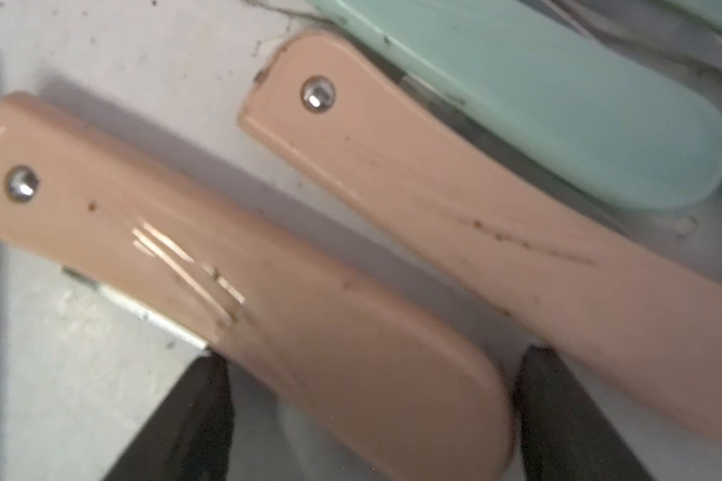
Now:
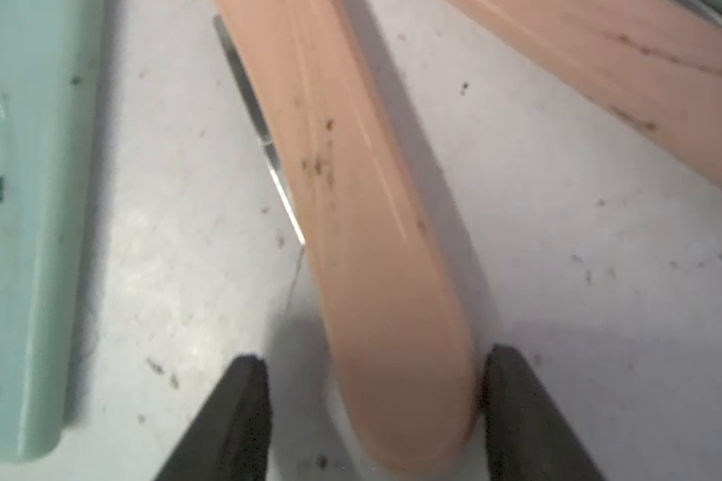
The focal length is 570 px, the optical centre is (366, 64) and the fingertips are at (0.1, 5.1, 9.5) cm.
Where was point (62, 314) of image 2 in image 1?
out of view
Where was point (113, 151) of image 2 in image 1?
[2, 304]
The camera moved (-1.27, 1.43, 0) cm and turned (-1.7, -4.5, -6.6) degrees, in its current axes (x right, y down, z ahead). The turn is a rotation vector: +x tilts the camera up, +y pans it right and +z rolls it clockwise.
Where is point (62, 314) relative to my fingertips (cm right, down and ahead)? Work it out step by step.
Same point in image 1: out of view, so can't triangulate
Estimated depth ≈ 9.8 cm
Right of the camera ≈ -5.2 cm
Down from the camera ≈ 4.0 cm
Offset = (right, down, depth) - fingertips = (-5.2, 4.0, 9.8) - (0.1, 5.1, 9.5) = (-5.3, -1.1, 0.3) cm
Is that point where the fingertips would close? no
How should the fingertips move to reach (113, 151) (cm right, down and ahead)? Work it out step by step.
Same point in image 1: (2, 304)
Lens distortion: small, but non-square pixels can throw off triangulation
Estimated depth ≈ 10.6 cm
Right of the camera = (x - centre x) × depth / focal length = (113 - 366) × 10.6 / 570 = -4.7 cm
Down from the camera = (y - centre y) × depth / focal length = (151 - 64) × 10.6 / 570 = 1.6 cm
Offset = (right, down, depth) - fingertips = (-4.7, 1.6, 10.6) - (0.1, 5.1, 9.5) = (-4.8, -3.5, 1.1) cm
Is that point where the fingertips would close? no
